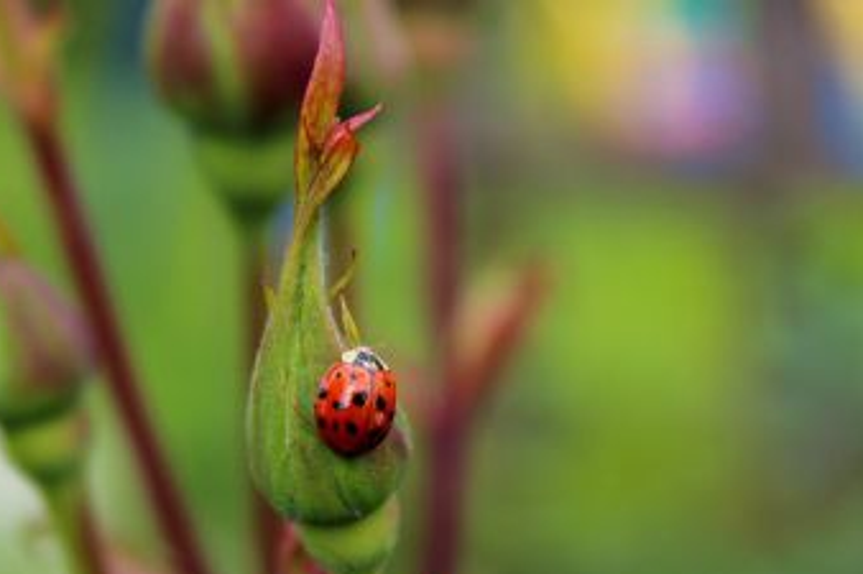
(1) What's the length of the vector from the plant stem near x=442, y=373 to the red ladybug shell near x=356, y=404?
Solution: about 9.4 centimetres
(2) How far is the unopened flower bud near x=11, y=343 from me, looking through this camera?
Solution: about 20.8 centimetres
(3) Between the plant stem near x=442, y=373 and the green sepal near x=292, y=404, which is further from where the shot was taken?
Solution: the plant stem
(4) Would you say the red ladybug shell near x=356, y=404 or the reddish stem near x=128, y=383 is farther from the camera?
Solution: the reddish stem
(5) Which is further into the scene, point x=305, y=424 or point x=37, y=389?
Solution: point x=37, y=389
